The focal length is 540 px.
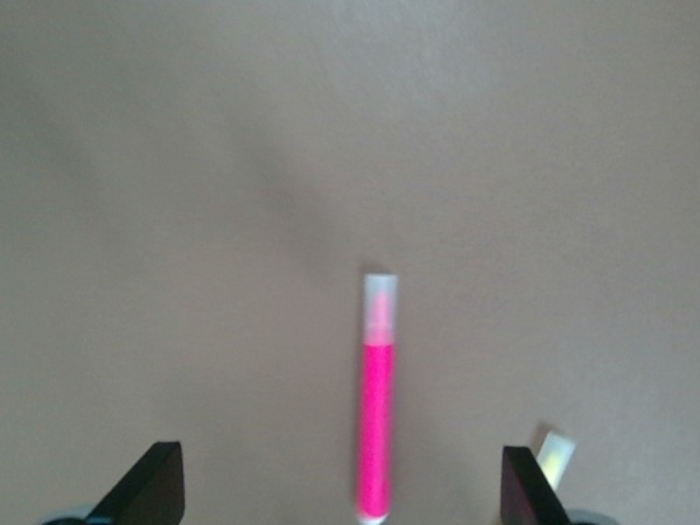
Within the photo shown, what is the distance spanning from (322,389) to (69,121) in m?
0.189

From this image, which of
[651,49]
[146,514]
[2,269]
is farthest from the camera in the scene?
[2,269]

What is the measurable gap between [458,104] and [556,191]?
6.7 cm

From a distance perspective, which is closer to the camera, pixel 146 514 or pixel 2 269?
pixel 146 514

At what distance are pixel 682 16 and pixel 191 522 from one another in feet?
1.208

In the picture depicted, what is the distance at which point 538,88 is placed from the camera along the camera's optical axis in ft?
0.879

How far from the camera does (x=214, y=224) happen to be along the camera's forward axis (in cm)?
28.3

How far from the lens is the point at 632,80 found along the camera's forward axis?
265mm

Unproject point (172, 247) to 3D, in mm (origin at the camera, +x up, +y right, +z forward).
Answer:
(8, -91, 285)

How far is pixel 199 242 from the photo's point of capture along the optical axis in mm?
284

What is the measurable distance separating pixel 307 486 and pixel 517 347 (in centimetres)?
13.4

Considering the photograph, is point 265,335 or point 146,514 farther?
point 265,335

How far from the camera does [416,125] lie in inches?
10.75

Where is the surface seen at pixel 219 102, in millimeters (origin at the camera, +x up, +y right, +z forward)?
(81, -66, 278)

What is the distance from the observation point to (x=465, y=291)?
0.913 feet

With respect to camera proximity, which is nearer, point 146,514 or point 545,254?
point 146,514

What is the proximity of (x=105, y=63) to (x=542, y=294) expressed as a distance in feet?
0.827

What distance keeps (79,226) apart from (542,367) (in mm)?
252

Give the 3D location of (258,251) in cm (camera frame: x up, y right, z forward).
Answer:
(0.6, -4.7, 28.3)

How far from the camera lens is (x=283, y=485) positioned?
0.292 m

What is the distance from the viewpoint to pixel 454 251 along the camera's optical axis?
0.277 meters

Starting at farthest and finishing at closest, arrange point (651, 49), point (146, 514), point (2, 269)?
point (2, 269) > point (651, 49) > point (146, 514)

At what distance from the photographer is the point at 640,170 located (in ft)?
0.879
